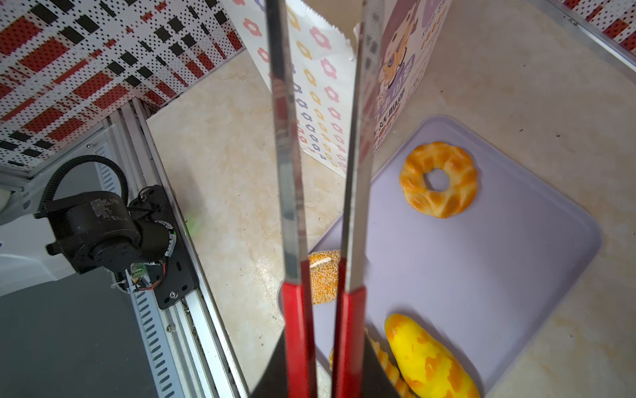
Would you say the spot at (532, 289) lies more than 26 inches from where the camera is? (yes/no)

No.

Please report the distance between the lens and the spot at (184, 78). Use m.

Close to 0.515 metres.

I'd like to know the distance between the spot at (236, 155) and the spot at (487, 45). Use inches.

18.6 inches or so.

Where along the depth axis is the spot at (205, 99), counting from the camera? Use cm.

Roughly 45.5 centimetres.

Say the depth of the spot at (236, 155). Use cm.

It's about 41.4 centimetres away.

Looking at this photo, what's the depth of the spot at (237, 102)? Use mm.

Close to 440 millimetres.

